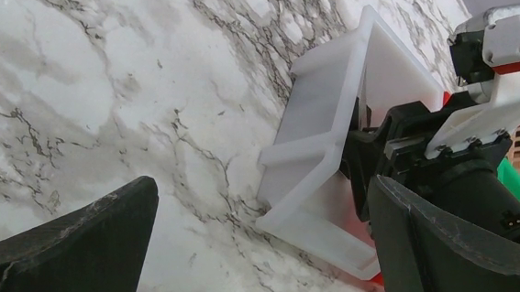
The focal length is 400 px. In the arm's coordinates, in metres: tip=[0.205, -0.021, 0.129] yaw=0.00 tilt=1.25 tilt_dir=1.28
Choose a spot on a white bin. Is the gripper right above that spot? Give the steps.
White bin: at (310, 218)
Spot straight below the gripper: (135, 208)
Offset right in the picture ≈ 0.103 m
Offset up in the picture ≈ -0.004 m
Picture right, in the arm's axes = (cos(yaw), sin(yaw)) = (cos(0.00), sin(0.00)) = (1.000, 0.000)
Picture up, in the arm's axes = (-sin(yaw), cos(yaw)) = (0.000, 1.000)
Move = offset right · picture right + offset up · picture up = 0.103 · (1.000, 0.000) + (-0.004) · (0.000, 1.000) = (0.103, -0.004) m
New position = tip + move = (0.205, -0.021) + (0.103, -0.004) = (0.308, -0.025) m
Length of the move = √(0.103² + (-0.004)²) = 0.103 m
Lined up (within 0.02 m)? 0.103 ≥ 0.02, so no
